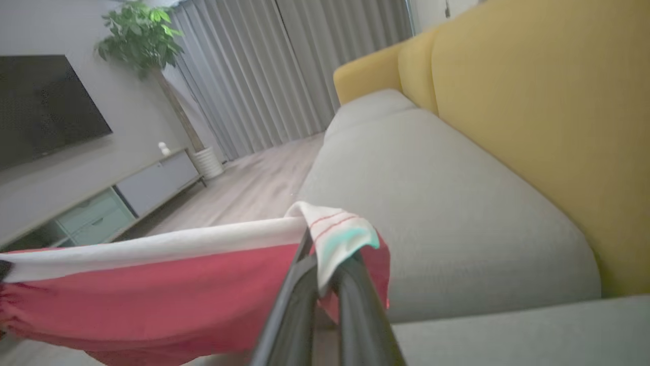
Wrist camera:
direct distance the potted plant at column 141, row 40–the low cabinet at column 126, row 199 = 1.78 metres
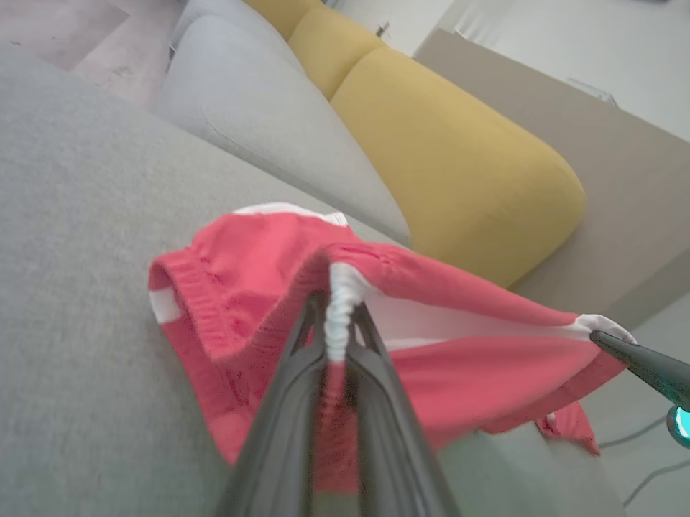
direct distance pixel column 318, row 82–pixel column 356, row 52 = 0.26 metres
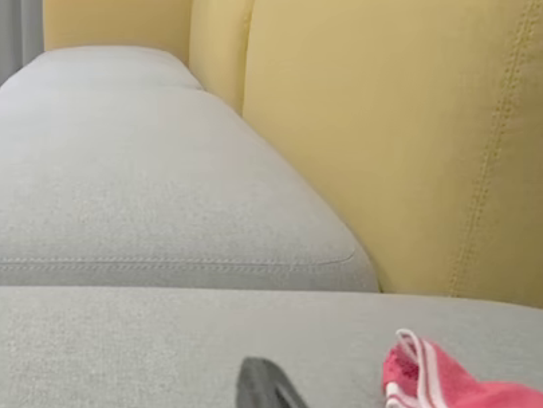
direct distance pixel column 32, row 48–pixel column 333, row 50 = 2.99 metres
